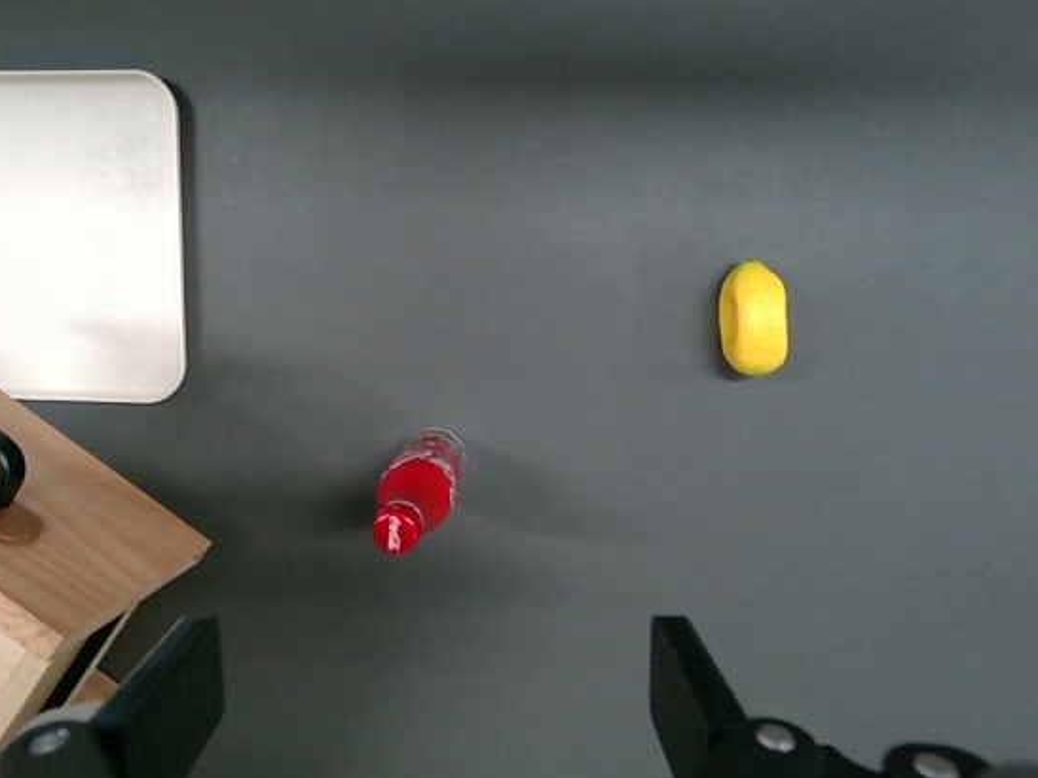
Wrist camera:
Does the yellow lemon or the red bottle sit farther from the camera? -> the yellow lemon
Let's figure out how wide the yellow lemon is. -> 1.8 inches
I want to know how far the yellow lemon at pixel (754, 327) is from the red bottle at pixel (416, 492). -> 10.7 inches
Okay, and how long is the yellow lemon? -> 3.3 inches
